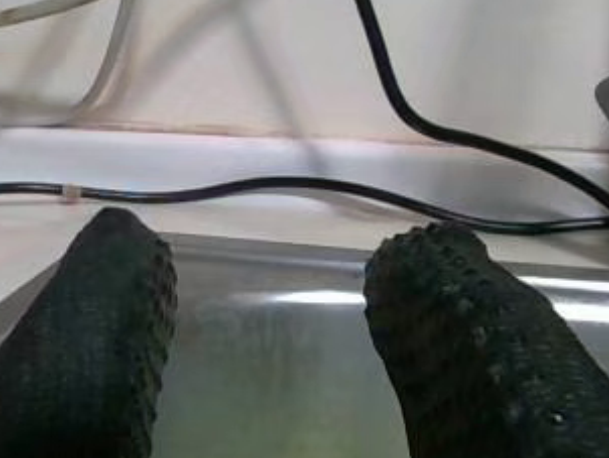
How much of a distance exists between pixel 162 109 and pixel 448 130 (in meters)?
0.16

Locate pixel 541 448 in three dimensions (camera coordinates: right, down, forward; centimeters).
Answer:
(1.8, 1.7, 6.6)

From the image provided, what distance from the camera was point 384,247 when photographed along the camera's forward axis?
0.10 metres

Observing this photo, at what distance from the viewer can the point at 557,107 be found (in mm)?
398

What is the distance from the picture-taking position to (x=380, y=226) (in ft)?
1.34

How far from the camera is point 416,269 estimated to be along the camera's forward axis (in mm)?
92

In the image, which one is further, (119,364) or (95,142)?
(95,142)

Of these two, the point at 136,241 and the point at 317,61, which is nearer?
the point at 136,241

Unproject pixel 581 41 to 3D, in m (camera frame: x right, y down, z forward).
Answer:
(0.130, -0.089, 0.387)

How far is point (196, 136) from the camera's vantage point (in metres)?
0.43

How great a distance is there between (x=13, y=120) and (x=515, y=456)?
43.2 cm

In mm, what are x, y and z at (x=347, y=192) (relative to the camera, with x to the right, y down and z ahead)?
(21, -19, 411)

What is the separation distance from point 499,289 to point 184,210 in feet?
1.12

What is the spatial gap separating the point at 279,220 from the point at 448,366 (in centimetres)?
32.6

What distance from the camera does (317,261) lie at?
0.36 m

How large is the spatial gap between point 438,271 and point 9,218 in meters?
0.35

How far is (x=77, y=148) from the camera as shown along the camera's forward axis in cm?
43.4

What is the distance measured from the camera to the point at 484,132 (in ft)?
1.34

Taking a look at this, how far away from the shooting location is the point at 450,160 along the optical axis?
402 millimetres

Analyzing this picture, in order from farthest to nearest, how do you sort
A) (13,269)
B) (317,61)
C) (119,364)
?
(317,61), (13,269), (119,364)

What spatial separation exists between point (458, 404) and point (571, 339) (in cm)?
1.2

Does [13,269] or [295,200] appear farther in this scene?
[295,200]

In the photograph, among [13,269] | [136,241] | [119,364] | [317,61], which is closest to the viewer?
[119,364]
